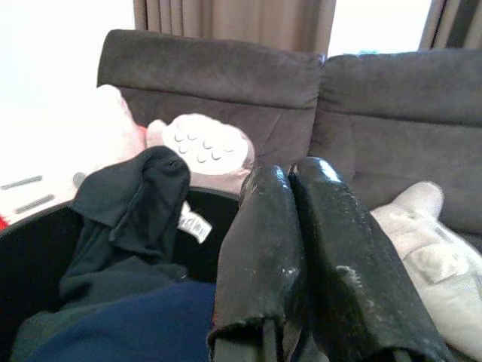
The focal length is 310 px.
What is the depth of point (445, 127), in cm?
83.9
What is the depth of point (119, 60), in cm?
100.5
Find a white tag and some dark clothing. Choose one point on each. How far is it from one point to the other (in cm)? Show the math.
White tag: pixel (194, 225), depth ≈ 42.1 cm
Dark clothing: pixel (129, 219), depth ≈ 38.9 cm
Gap across the image ≈ 8.0 cm
Depth gap = 42.1 − 38.9 = 3.2 cm
Total distance = √(gap across the image² + depth gap²) = √(8.0² + 3.2²) = 8.6 cm
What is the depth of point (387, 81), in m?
0.861
